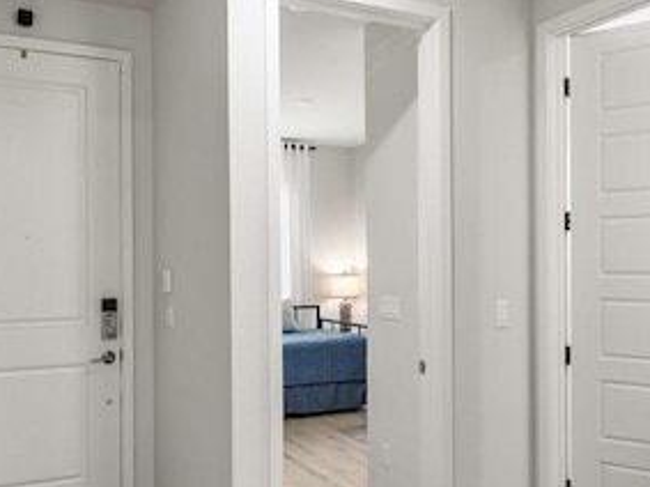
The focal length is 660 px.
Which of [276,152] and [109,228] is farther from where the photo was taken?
[109,228]

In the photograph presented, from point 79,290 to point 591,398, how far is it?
2.39 metres

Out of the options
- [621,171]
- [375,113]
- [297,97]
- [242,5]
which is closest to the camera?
[242,5]

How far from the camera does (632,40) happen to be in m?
2.91

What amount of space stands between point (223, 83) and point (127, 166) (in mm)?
1072

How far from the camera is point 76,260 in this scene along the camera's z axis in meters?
3.10

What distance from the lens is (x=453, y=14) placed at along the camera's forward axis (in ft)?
9.55

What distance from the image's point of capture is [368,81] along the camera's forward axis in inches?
143

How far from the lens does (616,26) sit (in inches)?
119

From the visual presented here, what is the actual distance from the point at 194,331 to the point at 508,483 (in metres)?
1.55

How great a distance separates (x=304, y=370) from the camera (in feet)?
18.6

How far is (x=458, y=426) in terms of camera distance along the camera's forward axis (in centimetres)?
286

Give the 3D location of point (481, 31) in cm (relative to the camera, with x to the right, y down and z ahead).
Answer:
(66, -92, 300)

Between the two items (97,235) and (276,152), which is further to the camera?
(97,235)

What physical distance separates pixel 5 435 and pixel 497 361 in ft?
7.43

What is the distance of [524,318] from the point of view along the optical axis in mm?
3071

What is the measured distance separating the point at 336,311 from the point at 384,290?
15.0 ft

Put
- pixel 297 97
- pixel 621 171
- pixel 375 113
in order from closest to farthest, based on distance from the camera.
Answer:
pixel 621 171
pixel 375 113
pixel 297 97

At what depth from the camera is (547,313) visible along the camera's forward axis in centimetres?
303

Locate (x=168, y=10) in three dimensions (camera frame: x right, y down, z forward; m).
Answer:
(-0.73, -1.07, 3.03)

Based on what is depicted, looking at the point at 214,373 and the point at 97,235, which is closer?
the point at 214,373

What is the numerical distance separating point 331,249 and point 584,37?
535 centimetres

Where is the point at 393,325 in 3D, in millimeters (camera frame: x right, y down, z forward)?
(338, 422, 3428)
